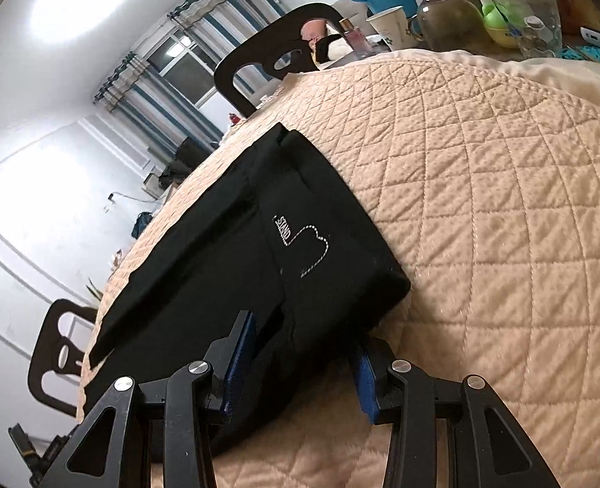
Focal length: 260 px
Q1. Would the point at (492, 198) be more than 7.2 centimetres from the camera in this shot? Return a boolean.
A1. true

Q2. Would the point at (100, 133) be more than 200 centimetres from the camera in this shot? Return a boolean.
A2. true

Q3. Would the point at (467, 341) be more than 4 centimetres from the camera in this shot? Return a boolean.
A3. true

